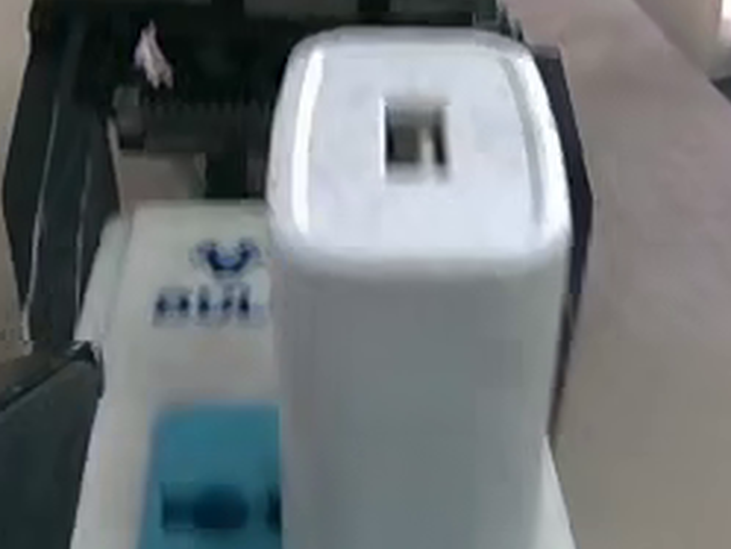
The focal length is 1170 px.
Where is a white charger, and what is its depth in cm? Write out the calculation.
Position in the image: (418, 189)
Endpoints: (277, 342), (556, 342)
Span in the image = 556 - 277 = 279 px
Actual span: about 2.4 cm
Depth = focal length * actual span / span in the image = 1170 * 2.4 / 279 = 10.1 cm
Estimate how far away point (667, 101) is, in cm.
28.5
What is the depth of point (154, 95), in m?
0.21
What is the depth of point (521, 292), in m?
0.10
